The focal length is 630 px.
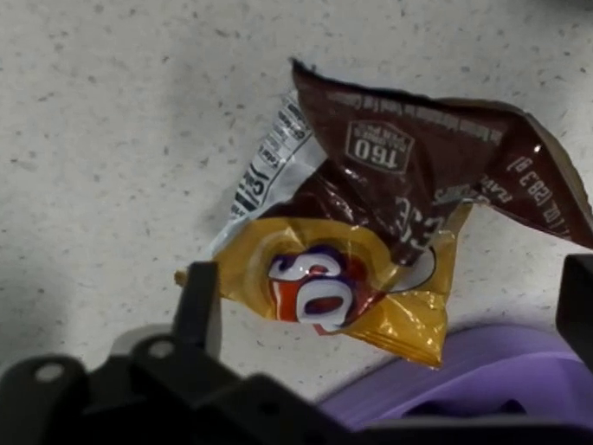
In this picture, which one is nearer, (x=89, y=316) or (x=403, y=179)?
(x=403, y=179)

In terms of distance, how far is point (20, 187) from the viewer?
0.197m

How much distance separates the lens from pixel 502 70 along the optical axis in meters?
0.212

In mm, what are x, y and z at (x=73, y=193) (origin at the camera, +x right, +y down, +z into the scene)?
(-72, -9, 202)

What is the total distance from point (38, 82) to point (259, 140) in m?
0.069

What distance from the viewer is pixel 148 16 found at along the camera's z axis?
0.574 feet

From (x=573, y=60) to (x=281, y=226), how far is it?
0.115 metres

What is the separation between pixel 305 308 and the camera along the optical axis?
0.200 meters

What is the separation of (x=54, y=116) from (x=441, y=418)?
0.210 meters

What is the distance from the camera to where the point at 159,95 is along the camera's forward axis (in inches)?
7.46

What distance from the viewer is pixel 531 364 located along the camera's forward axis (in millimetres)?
280

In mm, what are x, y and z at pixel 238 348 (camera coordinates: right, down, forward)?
(-24, 52, 263)

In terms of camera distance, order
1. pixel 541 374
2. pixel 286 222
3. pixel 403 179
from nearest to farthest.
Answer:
pixel 403 179, pixel 286 222, pixel 541 374

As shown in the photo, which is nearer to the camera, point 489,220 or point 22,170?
point 22,170

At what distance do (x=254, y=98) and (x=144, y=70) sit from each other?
0.035 meters

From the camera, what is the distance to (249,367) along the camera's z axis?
0.272 metres

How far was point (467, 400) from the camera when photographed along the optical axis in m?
0.288
